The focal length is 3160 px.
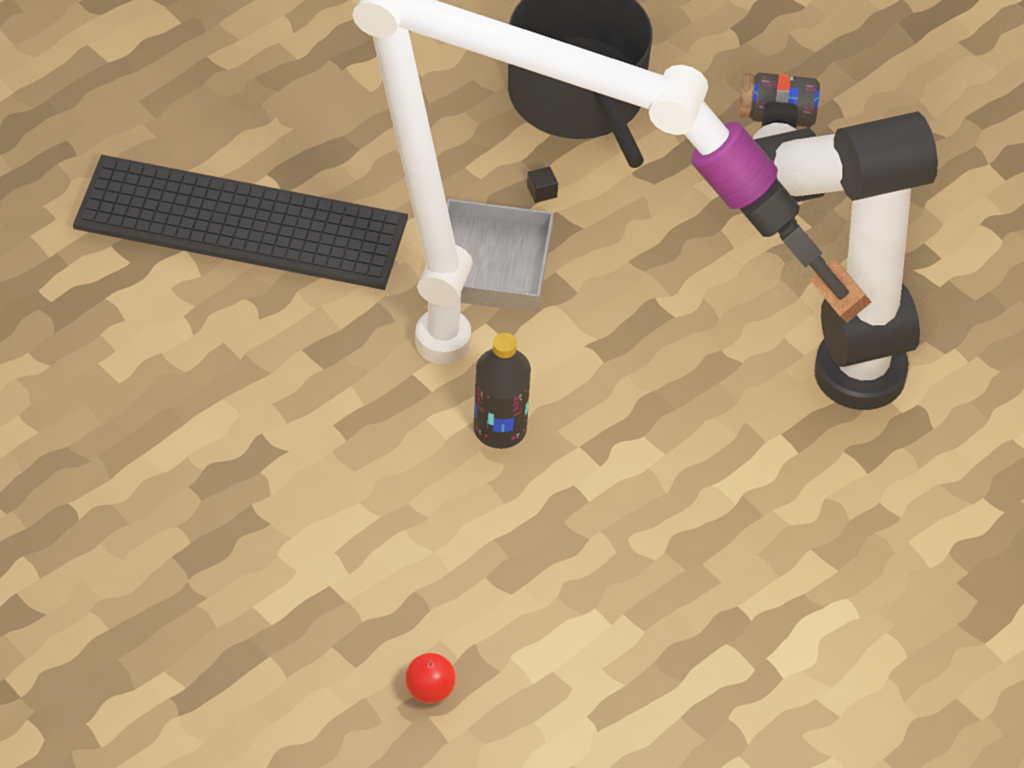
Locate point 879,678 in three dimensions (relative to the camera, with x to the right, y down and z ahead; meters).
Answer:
(0.452, 0.362, 3.887)

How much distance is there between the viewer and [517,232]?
14.099 ft

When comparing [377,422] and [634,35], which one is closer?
[377,422]

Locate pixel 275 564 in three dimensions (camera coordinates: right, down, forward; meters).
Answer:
(-0.296, 0.226, 3.957)

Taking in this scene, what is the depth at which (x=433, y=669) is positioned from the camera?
149.81 inches

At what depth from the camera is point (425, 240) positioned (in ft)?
13.086

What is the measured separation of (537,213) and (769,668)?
2.478ft

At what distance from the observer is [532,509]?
4.022 meters

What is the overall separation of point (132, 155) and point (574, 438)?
766mm

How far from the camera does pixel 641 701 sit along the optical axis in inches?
151.74

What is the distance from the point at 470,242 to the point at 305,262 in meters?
0.228

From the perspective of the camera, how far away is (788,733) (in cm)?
383.4

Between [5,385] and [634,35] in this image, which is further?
[634,35]

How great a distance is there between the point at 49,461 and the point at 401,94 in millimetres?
688

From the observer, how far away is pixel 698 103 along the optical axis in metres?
3.709

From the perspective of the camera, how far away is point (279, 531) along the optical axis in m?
3.988

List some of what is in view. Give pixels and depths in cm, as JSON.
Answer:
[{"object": "keyboard", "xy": [241, 222], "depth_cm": 427.2}, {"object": "pot", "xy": [569, 102], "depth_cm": 434.8}]

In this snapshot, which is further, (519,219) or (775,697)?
(519,219)
